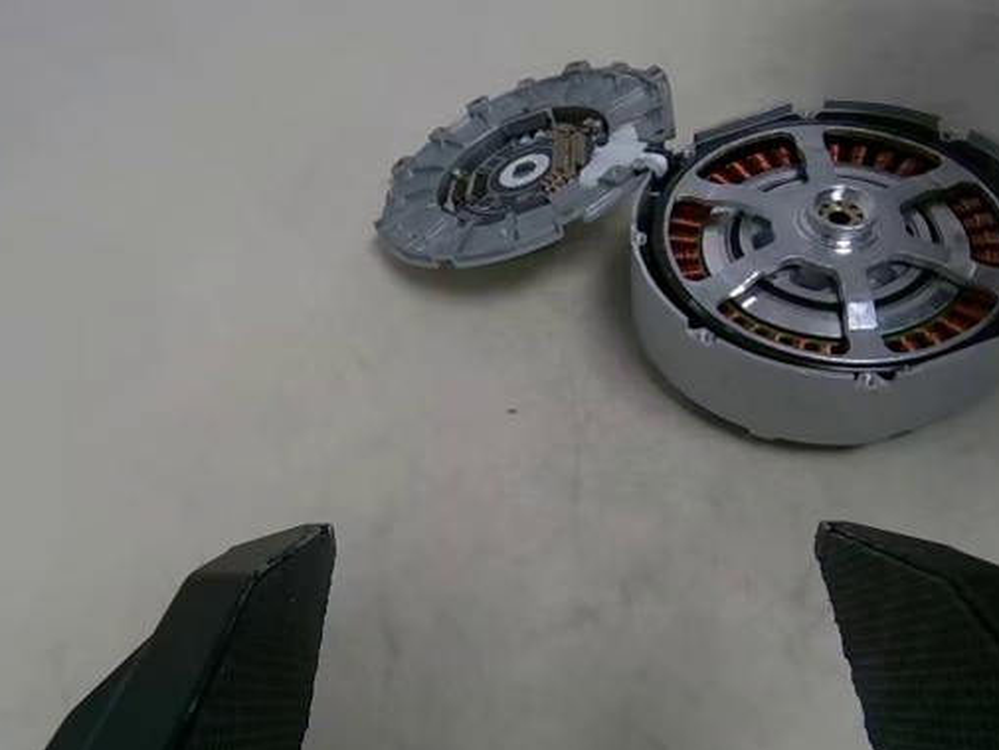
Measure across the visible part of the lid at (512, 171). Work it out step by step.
Real size: about 8.6 cm
Edge pixels: (376, 226), (670, 108)
Size in pixels = sqrt((670 - 376)^2 + (226 - 108)^2) = 317 px
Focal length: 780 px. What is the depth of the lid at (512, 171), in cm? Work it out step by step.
Depth = focal length * real size / size in pixels = 780 * 8.6 / 317 = 21.2 cm
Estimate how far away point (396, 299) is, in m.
0.225
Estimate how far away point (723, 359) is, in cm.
16.4
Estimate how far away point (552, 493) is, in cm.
18.0
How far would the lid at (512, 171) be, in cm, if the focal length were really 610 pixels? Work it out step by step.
Depth = focal length * real size / size in pixels = 610 * 8.6 / 317 = 16.5 cm
